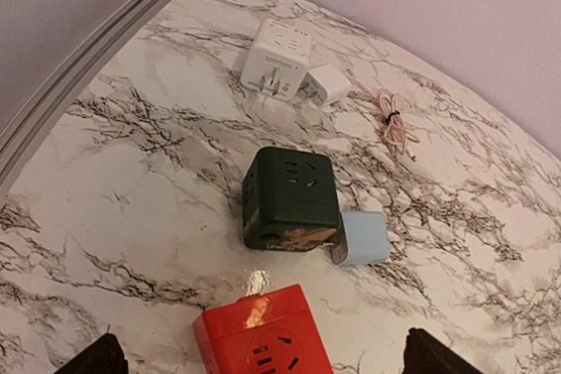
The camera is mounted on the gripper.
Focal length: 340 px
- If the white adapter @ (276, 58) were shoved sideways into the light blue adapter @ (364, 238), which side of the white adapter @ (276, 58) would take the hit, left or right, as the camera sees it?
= right
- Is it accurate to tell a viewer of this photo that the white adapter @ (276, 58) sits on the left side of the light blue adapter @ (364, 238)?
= yes
